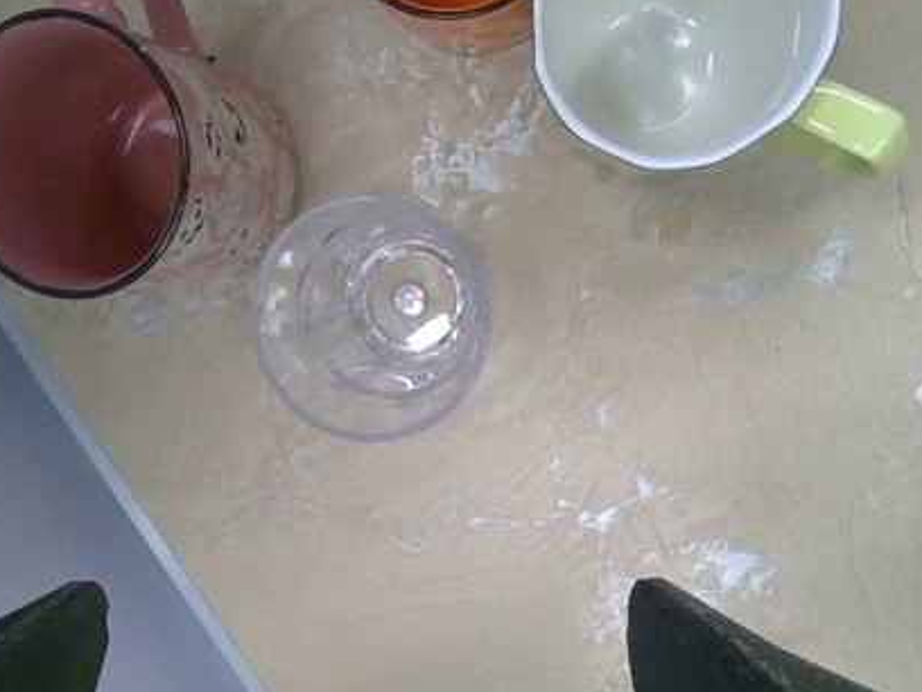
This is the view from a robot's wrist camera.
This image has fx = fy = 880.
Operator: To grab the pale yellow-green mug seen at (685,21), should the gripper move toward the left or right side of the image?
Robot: right
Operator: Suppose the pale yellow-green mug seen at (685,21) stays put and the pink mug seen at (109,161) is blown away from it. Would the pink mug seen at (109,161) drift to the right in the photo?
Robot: no
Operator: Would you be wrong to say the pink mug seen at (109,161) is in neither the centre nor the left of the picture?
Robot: yes
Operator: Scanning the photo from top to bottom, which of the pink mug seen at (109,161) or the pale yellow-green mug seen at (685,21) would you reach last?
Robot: the pink mug
